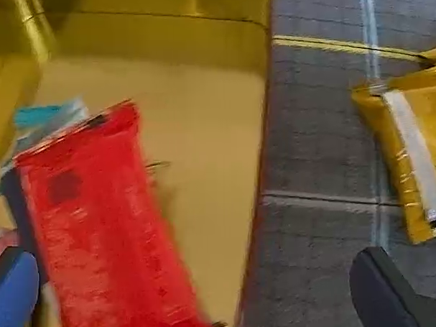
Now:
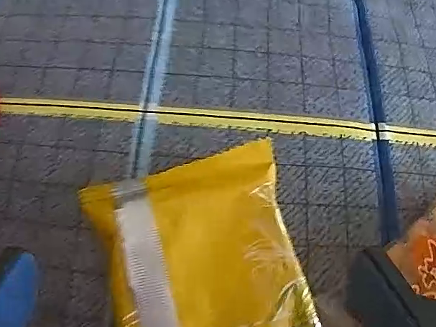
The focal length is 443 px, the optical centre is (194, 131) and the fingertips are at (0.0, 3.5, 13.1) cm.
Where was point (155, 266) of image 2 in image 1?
[412, 126]
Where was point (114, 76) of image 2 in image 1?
[344, 26]
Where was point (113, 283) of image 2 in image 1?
[385, 137]
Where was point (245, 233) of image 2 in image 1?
out of view
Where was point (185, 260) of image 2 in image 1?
[427, 123]
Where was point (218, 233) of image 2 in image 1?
out of view
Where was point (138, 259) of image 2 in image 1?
[402, 122]
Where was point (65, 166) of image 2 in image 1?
[327, 77]
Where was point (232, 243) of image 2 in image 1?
out of view
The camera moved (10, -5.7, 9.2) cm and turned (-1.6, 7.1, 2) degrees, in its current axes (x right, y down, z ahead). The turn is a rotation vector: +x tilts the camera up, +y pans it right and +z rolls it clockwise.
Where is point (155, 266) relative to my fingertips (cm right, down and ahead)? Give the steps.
In image 1: (412, 126)
Lens distortion: too large to triangulate
Depth by eye ≈ 13.6 cm
Right of the camera ≈ -1.2 cm
Down from the camera ≈ 4.3 cm
From the fingertips = (right, down, depth) − fingertips = (-1.2, 4.3, 13.6) − (0.0, 3.5, 13.1) = (-1.2, 0.8, 0.5) cm
Would closing now pinch that exact spot? yes
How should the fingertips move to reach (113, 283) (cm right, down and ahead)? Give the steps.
In image 1: (385, 137)
Lens distortion: too large to triangulate
Depth by eye ≈ 13.8 cm
Right of the camera ≈ -2.6 cm
Down from the camera ≈ 5.0 cm
From the fingertips = (right, down, depth) − fingertips = (-2.6, 5.0, 13.8) − (0.0, 3.5, 13.1) = (-2.6, 1.5, 0.7) cm
Would closing now pinch that exact spot? maybe
